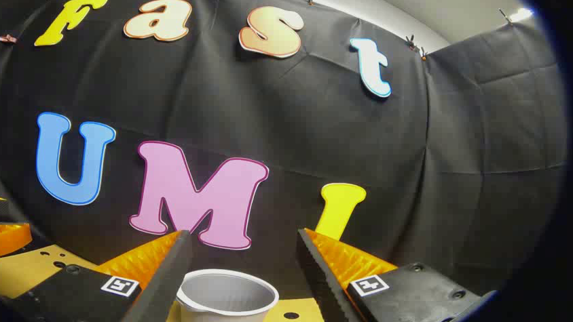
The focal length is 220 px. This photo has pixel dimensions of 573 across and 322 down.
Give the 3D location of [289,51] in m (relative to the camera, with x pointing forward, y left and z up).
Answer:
(0.588, -0.023, 0.374)

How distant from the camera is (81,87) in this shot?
0.406 meters

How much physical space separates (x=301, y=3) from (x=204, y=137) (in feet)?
2.259

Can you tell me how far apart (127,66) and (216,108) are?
33.4cm

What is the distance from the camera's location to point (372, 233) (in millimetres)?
679

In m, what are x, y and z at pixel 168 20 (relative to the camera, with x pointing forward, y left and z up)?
(0.491, 0.368, 0.524)

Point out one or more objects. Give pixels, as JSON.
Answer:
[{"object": "bin", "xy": [228, 309]}]

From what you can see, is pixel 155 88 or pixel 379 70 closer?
pixel 155 88

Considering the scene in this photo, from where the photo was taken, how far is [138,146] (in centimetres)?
47.8

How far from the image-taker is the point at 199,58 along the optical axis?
51.1cm

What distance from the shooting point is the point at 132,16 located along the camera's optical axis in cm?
44.8

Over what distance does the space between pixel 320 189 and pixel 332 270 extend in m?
0.527

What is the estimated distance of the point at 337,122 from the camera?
0.627m

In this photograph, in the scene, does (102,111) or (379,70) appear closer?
(102,111)

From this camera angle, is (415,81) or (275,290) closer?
(275,290)

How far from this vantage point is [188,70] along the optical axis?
1.663ft

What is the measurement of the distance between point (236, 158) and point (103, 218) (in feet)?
1.477

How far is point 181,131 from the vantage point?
20.09 inches
